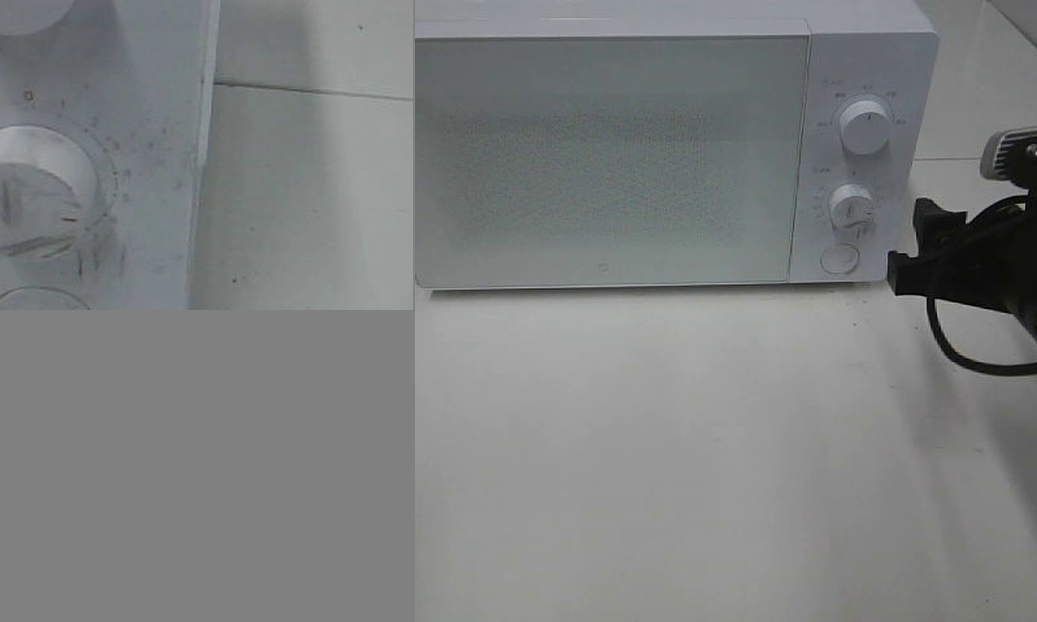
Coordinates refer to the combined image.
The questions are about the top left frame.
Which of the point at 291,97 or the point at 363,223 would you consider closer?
the point at 363,223

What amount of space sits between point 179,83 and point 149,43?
0.047ft

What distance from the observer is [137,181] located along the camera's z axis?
22.8cm

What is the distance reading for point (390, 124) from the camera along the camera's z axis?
47.7 centimetres

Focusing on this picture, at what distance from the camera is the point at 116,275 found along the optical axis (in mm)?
250

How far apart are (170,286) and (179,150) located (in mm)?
55

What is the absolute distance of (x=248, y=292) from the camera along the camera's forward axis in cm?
34.9

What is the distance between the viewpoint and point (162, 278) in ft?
0.823

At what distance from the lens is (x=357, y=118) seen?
478mm

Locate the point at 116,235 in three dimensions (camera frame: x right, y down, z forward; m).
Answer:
(-0.028, 0.025, 0.240)

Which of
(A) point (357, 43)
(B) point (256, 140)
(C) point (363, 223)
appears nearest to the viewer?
(C) point (363, 223)

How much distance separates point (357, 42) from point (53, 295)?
1.217 feet

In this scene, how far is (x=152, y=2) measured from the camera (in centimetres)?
19.5

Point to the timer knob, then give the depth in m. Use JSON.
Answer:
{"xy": [23, 190], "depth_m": 0.211}

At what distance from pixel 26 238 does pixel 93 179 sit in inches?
0.97

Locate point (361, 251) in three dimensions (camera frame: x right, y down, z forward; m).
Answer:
(0.076, 0.047, 0.377)

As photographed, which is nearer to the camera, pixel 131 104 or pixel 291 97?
pixel 131 104

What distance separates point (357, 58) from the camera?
544mm
